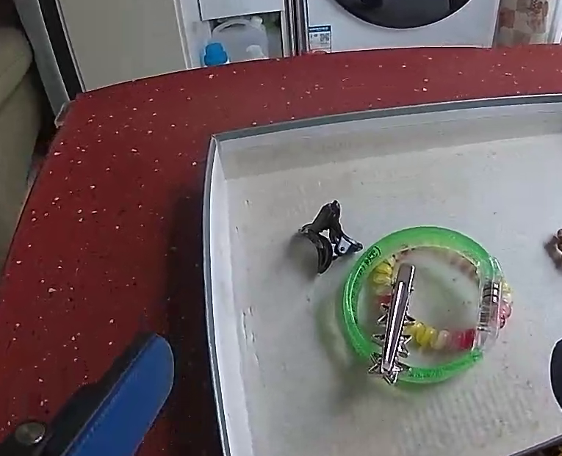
Query: Give me the depth of the spot at x=546, y=424. Give it in centimetres. Answer in a sentence.
Result: It's about 16.2 centimeters away.
Query: Give me the depth of the spot at x=141, y=344. Give it in centimetres. Answer in a sentence.
Result: It's about 10.2 centimeters away.
Query: Give me the depth of the spot at x=509, y=446. Give it in centimetres. Answer in a sentence.
Result: It's about 16.0 centimeters away.
Query: Give me the depth of the spot at x=160, y=254. Give it in centimetres. Answer in a sentence.
Result: It's about 26.4 centimeters away.
Query: Give me the depth of the spot at x=37, y=298. Give it in centimetres. Answer in a sentence.
Result: It's about 25.0 centimeters away.
Query: Give me the depth of the spot at x=145, y=187. Give it in centimetres. Answer in a sentence.
Result: It's about 30.5 centimeters away.
